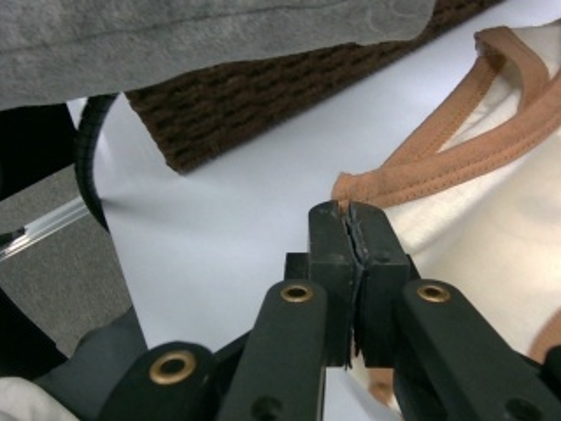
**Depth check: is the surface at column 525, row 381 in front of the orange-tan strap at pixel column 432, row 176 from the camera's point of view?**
yes

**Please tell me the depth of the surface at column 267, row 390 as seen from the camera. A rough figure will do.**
It's about 5 centimetres away.

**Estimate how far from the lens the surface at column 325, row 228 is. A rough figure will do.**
Close to 9 centimetres.

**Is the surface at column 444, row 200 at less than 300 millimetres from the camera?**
yes

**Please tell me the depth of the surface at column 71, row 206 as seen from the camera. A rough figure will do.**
It's roughly 135 centimetres from the lens.

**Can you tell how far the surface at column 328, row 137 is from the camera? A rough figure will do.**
About 27 centimetres from the camera.

